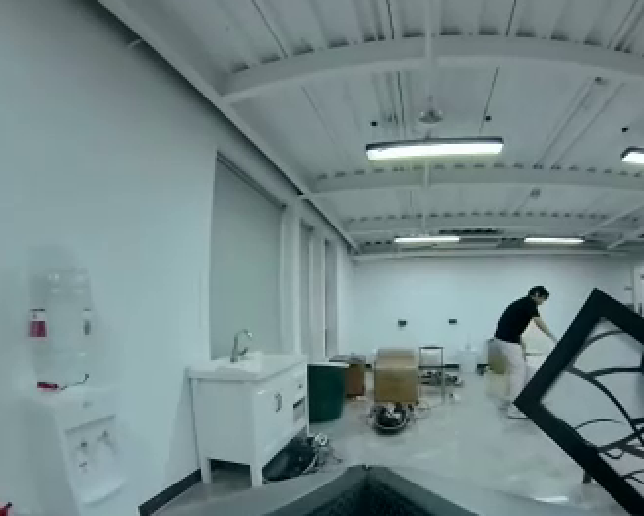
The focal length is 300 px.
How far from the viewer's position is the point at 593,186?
293.1cm

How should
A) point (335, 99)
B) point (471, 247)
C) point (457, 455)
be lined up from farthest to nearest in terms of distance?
point (471, 247) > point (335, 99) > point (457, 455)

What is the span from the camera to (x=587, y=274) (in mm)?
4338

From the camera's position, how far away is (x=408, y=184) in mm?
3633

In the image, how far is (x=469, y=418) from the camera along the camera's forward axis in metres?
2.708

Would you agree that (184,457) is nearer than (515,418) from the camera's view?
Yes

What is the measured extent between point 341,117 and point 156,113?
5.194 feet

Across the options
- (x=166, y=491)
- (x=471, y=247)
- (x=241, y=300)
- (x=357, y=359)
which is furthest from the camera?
(x=471, y=247)

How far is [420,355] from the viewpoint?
429.6cm

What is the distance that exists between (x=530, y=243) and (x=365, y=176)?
3.461 meters

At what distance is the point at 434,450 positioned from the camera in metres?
2.018

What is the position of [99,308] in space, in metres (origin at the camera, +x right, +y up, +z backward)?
(-1.110, -0.198, -1.322)

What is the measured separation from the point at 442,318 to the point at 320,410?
3119mm

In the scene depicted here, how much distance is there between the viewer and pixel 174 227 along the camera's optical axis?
1.911 meters

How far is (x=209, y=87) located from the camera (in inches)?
79.89

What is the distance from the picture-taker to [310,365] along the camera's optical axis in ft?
9.174

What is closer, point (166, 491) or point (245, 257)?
point (166, 491)

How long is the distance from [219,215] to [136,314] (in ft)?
4.175

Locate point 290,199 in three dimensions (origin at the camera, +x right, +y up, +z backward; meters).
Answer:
(-0.403, 0.745, -3.891)

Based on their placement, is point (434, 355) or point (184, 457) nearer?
point (184, 457)

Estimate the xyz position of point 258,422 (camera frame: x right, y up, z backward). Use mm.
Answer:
(-429, -1024, -1697)

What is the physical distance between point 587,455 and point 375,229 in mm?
5285

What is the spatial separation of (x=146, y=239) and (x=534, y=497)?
2.820m
